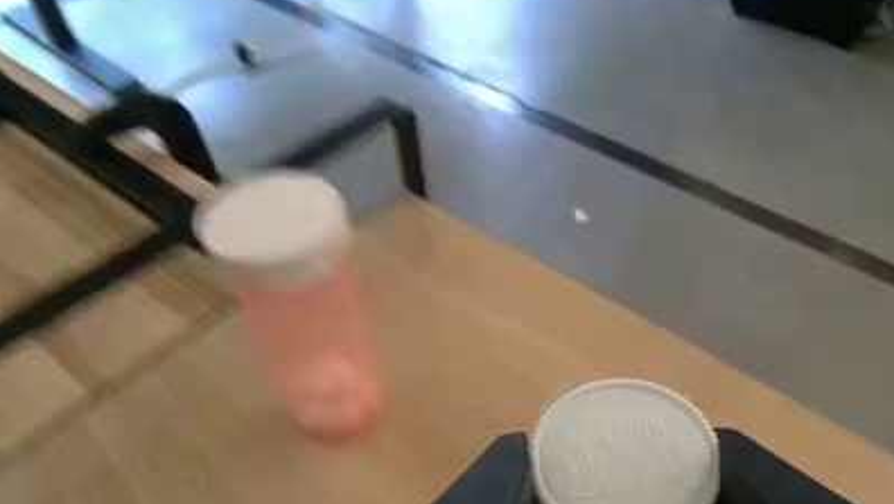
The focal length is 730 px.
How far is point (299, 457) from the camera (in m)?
0.17
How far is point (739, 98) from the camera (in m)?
2.20
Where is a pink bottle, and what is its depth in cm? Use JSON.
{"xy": [276, 233], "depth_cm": 13.3}
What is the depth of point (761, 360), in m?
1.49
